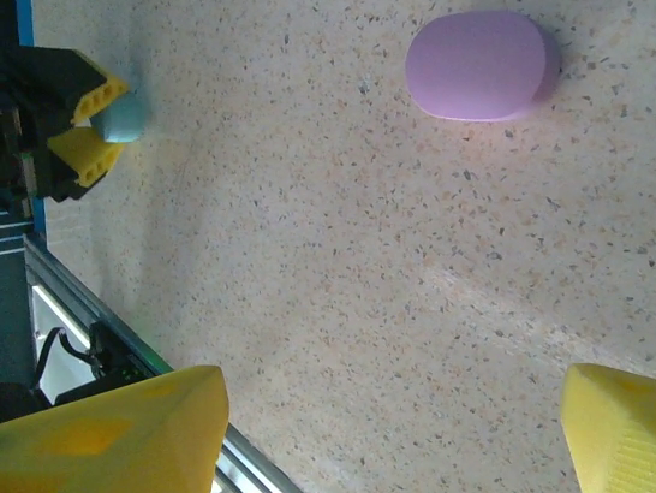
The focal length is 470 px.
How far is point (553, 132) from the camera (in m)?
0.19
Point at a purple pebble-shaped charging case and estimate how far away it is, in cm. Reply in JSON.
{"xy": [478, 65], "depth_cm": 17.5}
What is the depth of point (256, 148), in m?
0.30
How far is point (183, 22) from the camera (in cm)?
32.7
